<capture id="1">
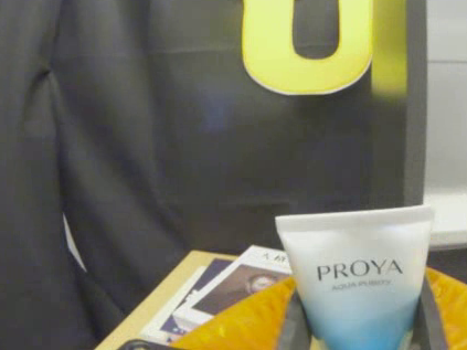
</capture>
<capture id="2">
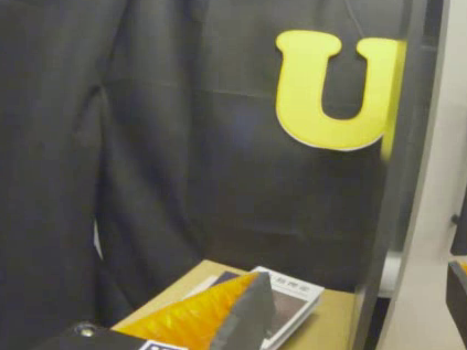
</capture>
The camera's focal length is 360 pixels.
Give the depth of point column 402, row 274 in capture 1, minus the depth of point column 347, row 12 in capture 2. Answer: -682 mm.
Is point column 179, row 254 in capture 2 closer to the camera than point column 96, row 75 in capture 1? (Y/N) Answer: N.
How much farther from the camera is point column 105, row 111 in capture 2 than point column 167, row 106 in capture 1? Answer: 183 mm.
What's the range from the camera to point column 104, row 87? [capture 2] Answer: About 1001 mm.
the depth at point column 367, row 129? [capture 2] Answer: About 791 mm.
